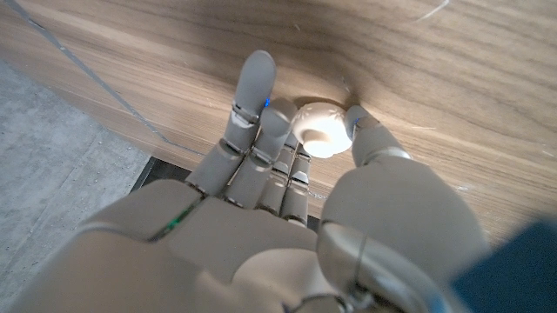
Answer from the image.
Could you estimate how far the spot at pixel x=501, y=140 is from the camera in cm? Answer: 12.0
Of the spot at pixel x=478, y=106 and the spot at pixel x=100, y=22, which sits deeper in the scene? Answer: spot at pixel x=100, y=22
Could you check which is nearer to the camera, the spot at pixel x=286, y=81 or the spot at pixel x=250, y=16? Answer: spot at pixel x=250, y=16
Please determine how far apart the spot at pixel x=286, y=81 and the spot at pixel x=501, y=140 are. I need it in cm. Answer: 14.0
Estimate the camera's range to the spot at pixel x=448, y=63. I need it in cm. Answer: 9.3
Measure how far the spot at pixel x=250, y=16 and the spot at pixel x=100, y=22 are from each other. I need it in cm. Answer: 13.6
